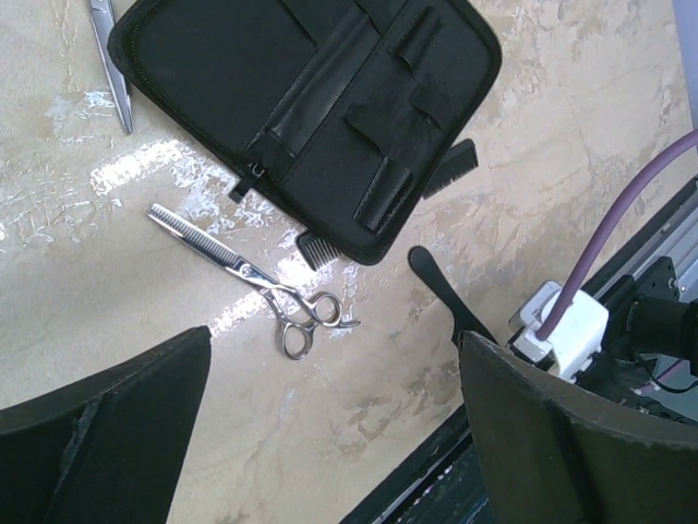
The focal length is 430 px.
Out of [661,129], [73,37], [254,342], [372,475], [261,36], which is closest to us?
[73,37]

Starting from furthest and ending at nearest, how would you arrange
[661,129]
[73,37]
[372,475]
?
[661,129], [372,475], [73,37]

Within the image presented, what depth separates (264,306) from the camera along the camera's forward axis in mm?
295

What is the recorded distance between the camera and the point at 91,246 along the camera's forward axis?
241 millimetres

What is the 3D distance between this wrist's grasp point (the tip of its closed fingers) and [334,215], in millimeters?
164

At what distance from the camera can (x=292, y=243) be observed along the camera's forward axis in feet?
0.99

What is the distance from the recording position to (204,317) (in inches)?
10.85

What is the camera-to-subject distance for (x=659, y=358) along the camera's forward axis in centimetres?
50.3

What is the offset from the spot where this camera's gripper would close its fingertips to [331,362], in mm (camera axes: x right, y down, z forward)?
(-11, 50, 177)

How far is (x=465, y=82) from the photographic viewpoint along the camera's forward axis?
1.114 feet

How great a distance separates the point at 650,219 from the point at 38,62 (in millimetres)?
622

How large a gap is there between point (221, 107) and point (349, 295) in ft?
0.52

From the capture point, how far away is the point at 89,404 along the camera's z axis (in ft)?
0.27

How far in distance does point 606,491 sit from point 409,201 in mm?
273

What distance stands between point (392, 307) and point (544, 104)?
256 mm

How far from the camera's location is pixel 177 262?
0.868ft

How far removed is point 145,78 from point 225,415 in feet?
0.70

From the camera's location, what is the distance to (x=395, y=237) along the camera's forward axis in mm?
320

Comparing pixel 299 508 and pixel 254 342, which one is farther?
pixel 299 508

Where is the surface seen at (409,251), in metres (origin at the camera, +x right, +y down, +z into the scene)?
(0.044, -0.011, 0.351)

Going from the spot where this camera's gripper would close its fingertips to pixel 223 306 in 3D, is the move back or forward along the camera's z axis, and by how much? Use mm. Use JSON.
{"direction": "forward", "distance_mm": 133}

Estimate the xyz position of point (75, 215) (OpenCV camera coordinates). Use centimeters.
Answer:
(-15.7, -2.8, 23.6)

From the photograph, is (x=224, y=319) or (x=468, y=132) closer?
(x=224, y=319)

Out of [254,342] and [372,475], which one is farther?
[372,475]

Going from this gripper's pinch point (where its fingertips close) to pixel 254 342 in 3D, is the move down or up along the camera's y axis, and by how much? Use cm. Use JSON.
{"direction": "down", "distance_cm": 2.9}

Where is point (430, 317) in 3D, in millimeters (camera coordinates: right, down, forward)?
(64, 45, 368)

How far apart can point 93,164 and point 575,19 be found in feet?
1.50
